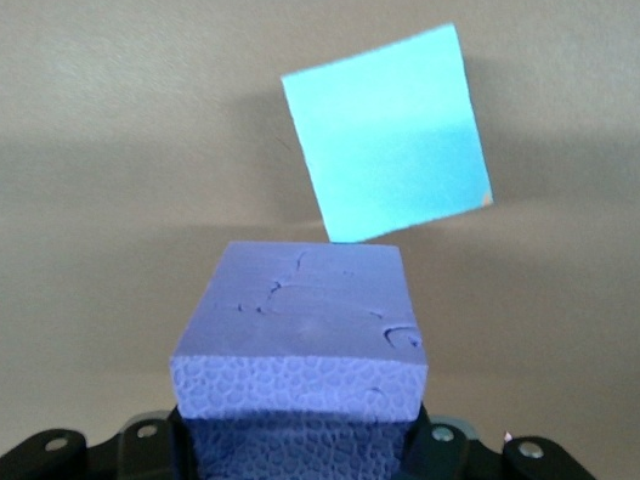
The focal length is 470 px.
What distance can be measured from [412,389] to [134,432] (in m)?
0.068

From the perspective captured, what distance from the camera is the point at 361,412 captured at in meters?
0.114

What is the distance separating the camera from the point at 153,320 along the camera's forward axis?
243mm

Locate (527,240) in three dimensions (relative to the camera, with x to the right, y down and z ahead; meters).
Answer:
(0.099, 0.000, 0.221)

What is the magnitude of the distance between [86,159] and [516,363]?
234 millimetres

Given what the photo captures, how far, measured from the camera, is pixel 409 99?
15.2cm

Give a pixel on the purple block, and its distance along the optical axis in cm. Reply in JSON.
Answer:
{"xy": [299, 336], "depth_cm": 11.5}

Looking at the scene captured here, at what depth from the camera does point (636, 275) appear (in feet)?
0.732

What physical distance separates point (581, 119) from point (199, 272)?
0.192 metres

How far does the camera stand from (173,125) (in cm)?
21.6

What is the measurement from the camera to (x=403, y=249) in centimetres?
22.6

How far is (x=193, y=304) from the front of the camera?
0.240m

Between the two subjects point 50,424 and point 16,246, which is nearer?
point 16,246

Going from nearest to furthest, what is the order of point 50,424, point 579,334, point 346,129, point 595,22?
point 346,129
point 595,22
point 579,334
point 50,424

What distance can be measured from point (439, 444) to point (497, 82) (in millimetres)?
158

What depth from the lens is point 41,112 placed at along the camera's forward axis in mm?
218

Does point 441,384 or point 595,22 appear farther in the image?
point 441,384

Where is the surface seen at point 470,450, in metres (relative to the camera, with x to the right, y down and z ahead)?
(0.036, 0.050, 0.111)
